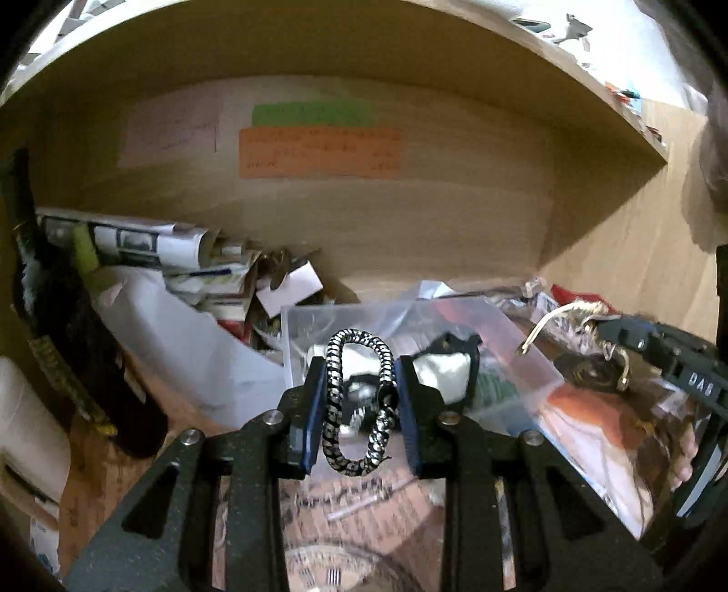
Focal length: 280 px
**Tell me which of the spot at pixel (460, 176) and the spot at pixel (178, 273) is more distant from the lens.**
the spot at pixel (460, 176)

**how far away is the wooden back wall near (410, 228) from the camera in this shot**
15 in

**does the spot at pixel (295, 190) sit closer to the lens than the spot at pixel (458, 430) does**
no

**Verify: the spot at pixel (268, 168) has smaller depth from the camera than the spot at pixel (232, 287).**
no

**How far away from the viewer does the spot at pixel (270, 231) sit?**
13 in

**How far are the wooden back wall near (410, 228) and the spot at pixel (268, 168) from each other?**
8 in

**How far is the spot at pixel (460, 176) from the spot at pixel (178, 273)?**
15 in

